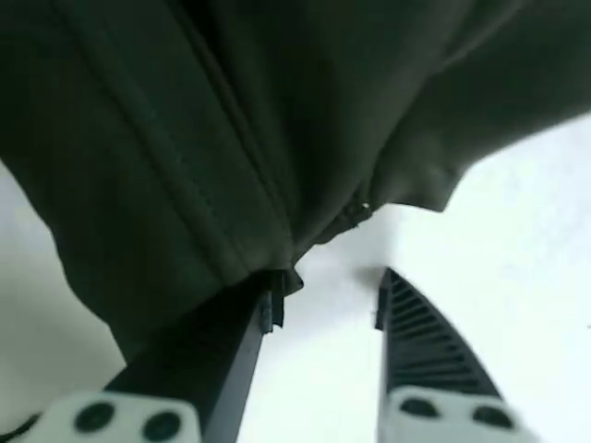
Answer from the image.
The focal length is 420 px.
Give the depth of pixel (405, 194) relative to the camera. Roughly is fine.
108 millimetres
Is pixel (78, 345) or pixel (477, 173) the nearer one?
pixel (477, 173)
the depth at pixel (335, 125)? Roughly is fine.
106 millimetres
distance from pixel (405, 194) to pixel (256, 311)? Roughly is fine.
50 millimetres
How far is pixel (180, 124) from me, looking through this camera? Roughly is fine.
110 millimetres
